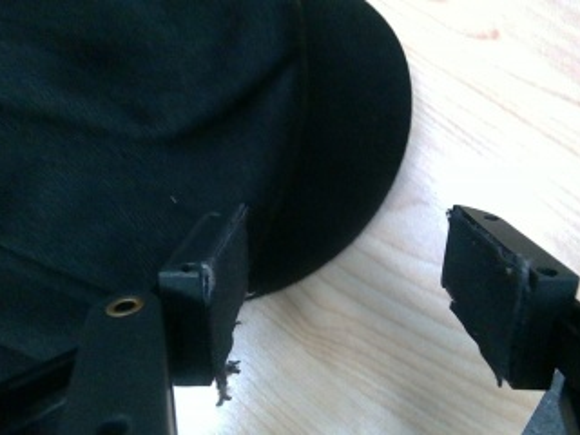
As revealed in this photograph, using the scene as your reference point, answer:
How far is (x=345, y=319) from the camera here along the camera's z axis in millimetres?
174

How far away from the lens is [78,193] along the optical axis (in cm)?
15.2

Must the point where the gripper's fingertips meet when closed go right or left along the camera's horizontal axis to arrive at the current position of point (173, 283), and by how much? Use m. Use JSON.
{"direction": "left", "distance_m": 0.035}

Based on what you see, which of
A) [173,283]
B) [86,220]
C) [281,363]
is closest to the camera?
[173,283]

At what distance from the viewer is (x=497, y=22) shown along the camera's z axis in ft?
0.645

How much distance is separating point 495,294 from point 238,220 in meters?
0.061

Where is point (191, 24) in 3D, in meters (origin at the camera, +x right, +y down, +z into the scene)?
(-0.040, -0.079, 0.162)

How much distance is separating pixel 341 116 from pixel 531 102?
10.0 centimetres

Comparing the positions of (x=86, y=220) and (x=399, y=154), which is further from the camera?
(x=399, y=154)

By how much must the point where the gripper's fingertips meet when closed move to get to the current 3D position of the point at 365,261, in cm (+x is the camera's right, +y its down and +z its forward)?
(2.0, 1.4, 6.6)

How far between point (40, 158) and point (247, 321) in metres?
0.105

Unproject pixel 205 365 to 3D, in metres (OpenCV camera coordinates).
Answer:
(-0.016, 0.028, 0.076)

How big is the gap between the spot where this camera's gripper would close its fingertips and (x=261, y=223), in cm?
5.5

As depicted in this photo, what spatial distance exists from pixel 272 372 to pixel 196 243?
0.353 ft

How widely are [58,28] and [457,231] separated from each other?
16.9cm

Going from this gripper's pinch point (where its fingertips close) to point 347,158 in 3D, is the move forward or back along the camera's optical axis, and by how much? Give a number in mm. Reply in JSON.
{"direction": "forward", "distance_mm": 62}

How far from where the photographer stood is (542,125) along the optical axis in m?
0.188

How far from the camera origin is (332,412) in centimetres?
16.9

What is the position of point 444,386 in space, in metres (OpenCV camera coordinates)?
(0.069, 0.075, 0.171)

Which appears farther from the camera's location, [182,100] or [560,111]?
[560,111]

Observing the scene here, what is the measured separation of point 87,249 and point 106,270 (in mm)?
10

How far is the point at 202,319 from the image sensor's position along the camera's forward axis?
7.4 cm

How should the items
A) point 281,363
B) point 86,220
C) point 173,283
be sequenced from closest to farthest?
1. point 173,283
2. point 86,220
3. point 281,363

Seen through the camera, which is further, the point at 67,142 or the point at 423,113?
the point at 423,113

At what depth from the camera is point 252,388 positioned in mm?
171

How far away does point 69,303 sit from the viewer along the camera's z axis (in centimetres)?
14.9

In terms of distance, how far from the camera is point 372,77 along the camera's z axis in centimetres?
17.9
